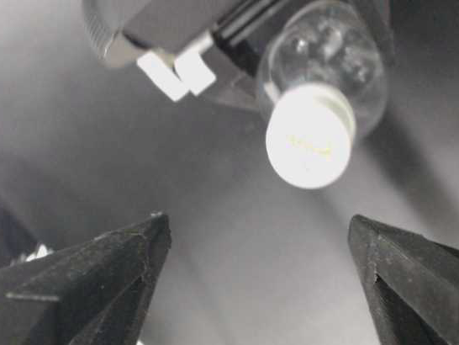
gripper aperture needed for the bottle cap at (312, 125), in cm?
3.2
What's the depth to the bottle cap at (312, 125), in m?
0.197
